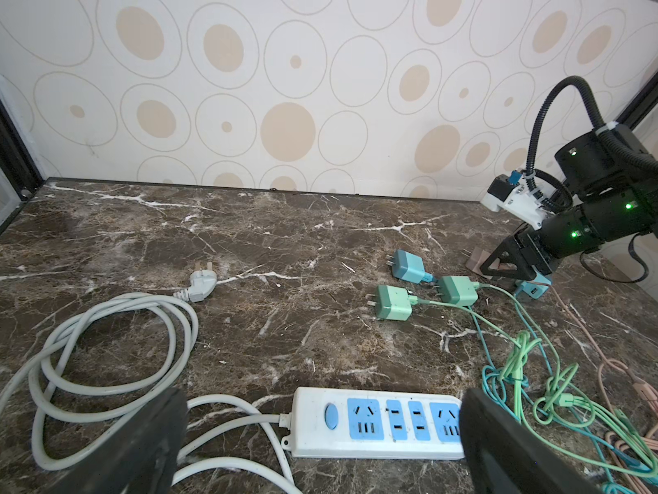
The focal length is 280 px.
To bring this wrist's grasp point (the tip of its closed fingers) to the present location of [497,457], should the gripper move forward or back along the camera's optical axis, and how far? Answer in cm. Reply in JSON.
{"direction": "back", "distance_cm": 1.8}

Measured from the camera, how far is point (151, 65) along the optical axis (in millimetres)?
409

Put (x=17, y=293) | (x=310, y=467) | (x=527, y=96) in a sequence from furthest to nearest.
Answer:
(x=527, y=96)
(x=17, y=293)
(x=310, y=467)

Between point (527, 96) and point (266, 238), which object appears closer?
point (266, 238)

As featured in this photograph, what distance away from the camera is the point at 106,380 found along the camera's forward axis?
270mm

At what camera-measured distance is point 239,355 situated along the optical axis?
0.32 m

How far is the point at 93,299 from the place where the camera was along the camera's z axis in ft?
1.06

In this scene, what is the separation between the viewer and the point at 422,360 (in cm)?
36.4

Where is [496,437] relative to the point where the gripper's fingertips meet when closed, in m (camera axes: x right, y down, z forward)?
(0.049, -0.002, -0.018)

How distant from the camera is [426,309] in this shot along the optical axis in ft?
1.40

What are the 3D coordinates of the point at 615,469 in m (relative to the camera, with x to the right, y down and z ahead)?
(0.318, 0.231, 0.315)

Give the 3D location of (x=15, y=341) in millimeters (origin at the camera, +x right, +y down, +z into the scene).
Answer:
(-325, 91, 276)

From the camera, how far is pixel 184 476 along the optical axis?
22.5 cm

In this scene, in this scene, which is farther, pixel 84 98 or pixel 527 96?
pixel 527 96

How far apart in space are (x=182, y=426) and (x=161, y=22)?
49.2 cm

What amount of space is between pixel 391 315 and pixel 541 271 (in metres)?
0.23

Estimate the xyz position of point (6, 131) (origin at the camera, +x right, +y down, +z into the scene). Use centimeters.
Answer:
(-48.0, -16.1, 39.7)

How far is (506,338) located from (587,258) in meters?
0.38

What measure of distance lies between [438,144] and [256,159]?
394mm

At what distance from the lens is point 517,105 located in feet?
1.95

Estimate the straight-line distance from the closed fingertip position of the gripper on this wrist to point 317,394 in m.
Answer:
0.20

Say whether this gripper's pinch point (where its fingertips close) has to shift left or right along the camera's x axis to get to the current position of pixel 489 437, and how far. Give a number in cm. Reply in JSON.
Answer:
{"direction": "right", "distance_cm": 4.9}

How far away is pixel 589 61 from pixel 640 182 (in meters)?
0.40

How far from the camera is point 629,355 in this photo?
448mm

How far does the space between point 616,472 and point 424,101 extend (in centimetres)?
56.8

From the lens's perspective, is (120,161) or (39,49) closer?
(39,49)

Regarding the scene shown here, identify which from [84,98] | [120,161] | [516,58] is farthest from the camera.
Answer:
[516,58]
